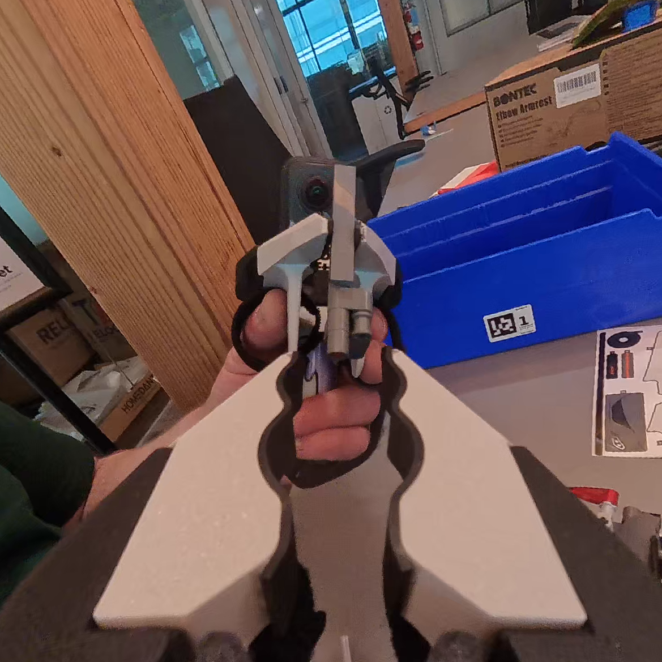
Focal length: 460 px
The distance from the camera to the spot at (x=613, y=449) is 29.0 centimeters.
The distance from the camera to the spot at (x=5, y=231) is 61.7 centimeters.
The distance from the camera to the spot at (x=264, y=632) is 26.2 centimeters.
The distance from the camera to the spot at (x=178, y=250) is 57.2 centimeters.
